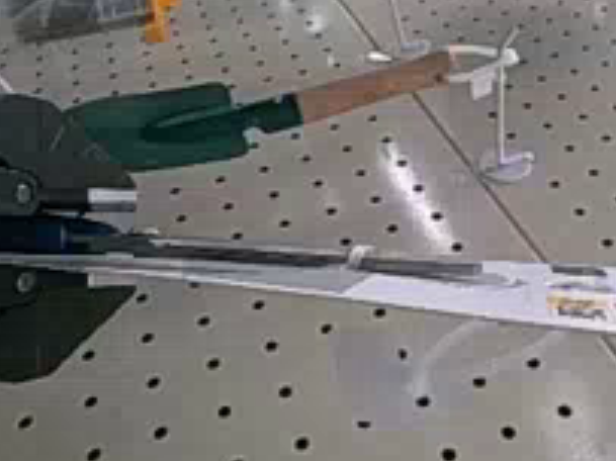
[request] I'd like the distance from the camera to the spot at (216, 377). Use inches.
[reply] 12.9 in
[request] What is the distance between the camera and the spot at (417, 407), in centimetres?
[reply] 30.0 cm
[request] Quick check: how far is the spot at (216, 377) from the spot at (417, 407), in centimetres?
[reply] 9.8 cm
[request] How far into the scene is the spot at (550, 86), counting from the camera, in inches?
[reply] 19.1 in
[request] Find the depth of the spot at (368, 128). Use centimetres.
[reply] 47.1 cm
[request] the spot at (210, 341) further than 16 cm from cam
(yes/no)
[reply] yes
